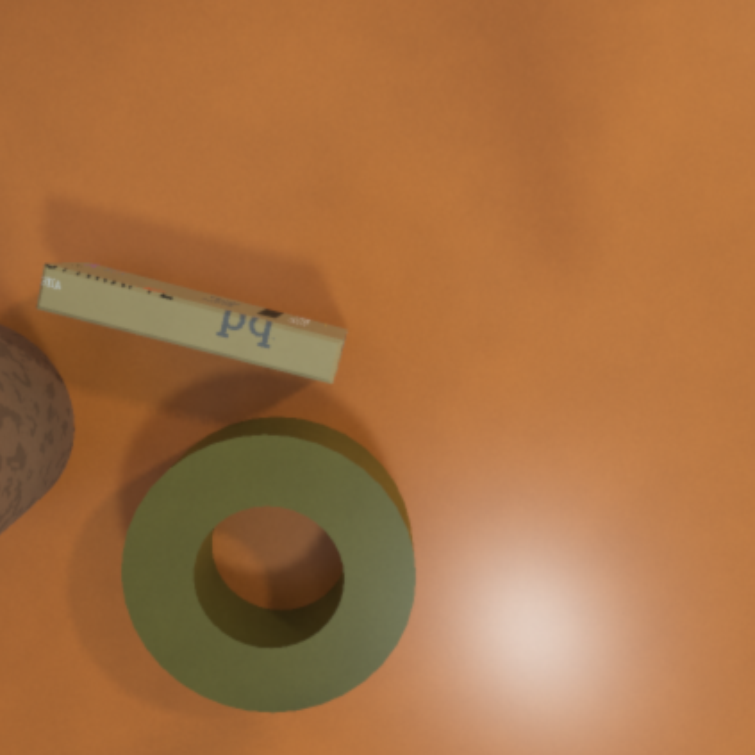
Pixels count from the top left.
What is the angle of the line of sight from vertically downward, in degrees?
approx. 9°

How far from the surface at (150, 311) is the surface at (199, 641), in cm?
approx. 7 cm

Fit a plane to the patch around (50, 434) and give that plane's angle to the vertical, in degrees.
approx. 3°

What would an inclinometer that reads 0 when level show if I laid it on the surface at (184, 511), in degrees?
approx. 0°

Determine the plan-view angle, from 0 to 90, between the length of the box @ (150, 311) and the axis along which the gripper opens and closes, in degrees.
approx. 13°

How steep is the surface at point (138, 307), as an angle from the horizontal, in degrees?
approx. 0°

